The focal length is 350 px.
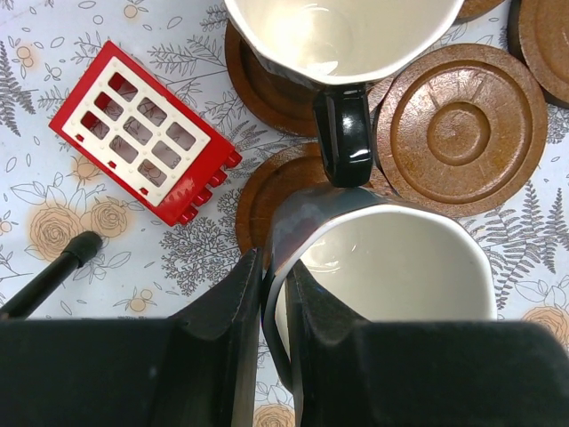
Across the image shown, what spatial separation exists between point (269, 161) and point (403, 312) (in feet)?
0.402

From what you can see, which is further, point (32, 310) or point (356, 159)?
point (32, 310)

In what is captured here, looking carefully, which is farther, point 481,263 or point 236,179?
point 236,179

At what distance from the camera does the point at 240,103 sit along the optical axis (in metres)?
0.232

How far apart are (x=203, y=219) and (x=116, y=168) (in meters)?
0.066

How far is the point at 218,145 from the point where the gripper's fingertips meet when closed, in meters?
0.089

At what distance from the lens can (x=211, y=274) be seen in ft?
0.830

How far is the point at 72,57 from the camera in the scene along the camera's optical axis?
0.230 metres

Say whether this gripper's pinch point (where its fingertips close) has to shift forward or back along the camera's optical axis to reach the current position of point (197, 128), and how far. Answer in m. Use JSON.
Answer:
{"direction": "forward", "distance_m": 0.054}

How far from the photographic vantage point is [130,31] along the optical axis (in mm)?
226

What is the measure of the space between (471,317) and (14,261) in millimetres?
295

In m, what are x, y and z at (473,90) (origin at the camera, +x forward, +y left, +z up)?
(0.220, -0.125, 0.080)

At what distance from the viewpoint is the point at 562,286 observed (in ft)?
0.815

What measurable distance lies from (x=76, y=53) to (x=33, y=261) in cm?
15.1

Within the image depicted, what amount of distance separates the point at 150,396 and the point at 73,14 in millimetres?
274

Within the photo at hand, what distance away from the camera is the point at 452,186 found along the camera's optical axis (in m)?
0.230

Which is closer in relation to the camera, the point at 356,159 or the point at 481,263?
the point at 481,263

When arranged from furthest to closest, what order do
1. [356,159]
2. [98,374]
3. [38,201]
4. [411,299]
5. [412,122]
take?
[38,201]
[412,122]
[411,299]
[356,159]
[98,374]

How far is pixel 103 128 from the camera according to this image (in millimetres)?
217

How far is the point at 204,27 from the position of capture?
0.738 feet

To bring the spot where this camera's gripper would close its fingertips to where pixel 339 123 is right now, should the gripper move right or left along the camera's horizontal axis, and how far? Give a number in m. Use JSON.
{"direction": "right", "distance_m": 0.025}

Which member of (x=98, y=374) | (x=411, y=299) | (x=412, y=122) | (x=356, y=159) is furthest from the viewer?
(x=412, y=122)

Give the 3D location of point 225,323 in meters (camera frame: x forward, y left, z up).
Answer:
(0.074, 0.011, -0.023)

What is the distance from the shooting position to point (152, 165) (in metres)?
0.214

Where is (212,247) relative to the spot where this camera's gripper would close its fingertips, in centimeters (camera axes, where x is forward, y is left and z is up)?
(10.0, 4.5, -0.4)

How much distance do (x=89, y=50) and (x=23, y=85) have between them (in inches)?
2.06

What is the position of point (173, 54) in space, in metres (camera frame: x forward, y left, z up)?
(0.228, 0.068, 0.107)
